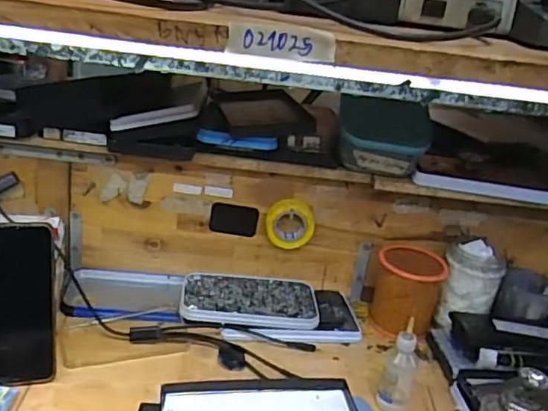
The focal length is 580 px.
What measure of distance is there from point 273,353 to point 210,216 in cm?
20.6

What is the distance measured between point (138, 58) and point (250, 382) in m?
0.364

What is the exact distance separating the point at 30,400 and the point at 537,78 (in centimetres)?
54.2

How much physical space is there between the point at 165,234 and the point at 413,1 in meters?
0.450

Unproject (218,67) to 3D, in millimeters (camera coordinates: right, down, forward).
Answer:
(-42, -106, 442)

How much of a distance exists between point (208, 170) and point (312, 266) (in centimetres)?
20.3

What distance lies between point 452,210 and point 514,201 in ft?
0.300

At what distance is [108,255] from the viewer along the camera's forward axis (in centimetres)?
81.4

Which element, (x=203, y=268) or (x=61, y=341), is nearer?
(x=61, y=341)

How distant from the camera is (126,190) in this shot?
2.536 feet

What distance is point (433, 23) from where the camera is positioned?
0.537 m

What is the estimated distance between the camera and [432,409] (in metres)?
0.652

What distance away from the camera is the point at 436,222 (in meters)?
0.816

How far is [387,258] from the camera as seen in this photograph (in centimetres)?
81.2

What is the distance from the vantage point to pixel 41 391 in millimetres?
601

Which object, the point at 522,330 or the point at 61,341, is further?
the point at 522,330

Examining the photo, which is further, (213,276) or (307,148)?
(213,276)

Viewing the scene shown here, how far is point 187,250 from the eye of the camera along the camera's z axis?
2.673 feet

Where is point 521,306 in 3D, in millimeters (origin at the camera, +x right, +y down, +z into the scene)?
(334, 136, 810)

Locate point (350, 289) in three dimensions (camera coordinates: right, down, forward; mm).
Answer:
(109, 121, 850)

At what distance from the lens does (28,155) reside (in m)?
0.749
